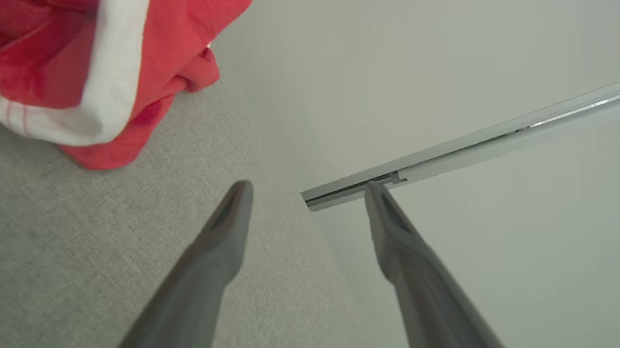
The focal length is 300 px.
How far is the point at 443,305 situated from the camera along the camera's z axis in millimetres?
64

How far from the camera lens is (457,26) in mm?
581

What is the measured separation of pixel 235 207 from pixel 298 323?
257 millimetres

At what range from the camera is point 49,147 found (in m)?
0.155

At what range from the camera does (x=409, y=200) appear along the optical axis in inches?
30.48

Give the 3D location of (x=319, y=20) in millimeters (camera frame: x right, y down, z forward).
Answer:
(19, -315, 615)

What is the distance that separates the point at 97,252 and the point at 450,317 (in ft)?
0.560

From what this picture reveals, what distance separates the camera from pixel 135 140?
18.3cm

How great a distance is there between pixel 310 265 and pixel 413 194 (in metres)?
0.473

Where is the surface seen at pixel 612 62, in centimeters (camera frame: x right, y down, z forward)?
(61.2, -22.6, 56.7)

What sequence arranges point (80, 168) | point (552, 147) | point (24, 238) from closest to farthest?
point (24, 238)
point (80, 168)
point (552, 147)

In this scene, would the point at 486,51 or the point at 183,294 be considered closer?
the point at 183,294

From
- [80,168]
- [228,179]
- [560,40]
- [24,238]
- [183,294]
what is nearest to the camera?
[183,294]

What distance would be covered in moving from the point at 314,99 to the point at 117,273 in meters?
0.582

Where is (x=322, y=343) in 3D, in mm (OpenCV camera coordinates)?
(14, 186, 334)

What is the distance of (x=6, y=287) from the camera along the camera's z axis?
0.123 meters

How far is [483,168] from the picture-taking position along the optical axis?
70.4 cm

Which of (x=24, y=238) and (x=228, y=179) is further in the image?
(x=228, y=179)

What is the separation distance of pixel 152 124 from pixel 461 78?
624 mm

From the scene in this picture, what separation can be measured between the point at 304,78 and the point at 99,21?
57.6cm

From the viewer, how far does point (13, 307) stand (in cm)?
12.3

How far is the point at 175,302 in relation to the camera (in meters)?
0.065

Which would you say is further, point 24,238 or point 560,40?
point 560,40
